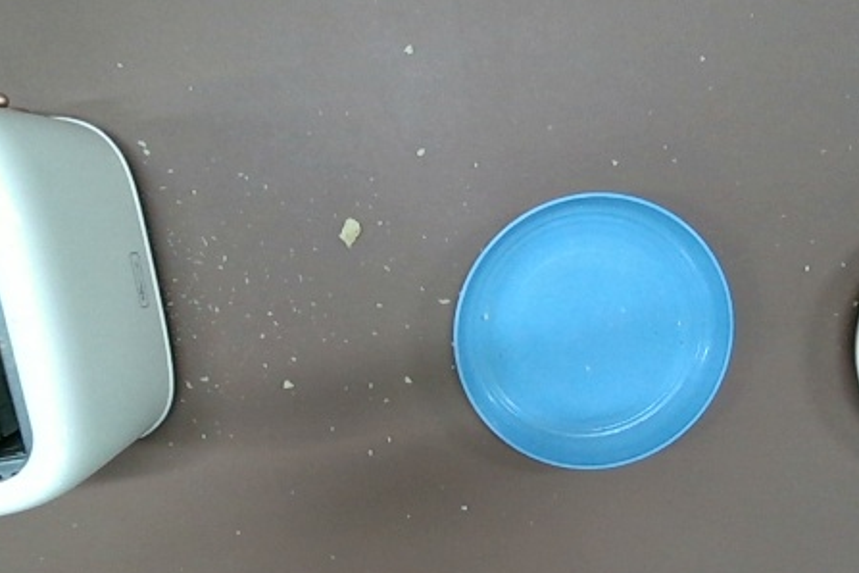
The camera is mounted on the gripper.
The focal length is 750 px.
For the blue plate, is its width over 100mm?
yes

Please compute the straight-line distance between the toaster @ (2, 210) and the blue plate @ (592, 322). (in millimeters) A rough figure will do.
379

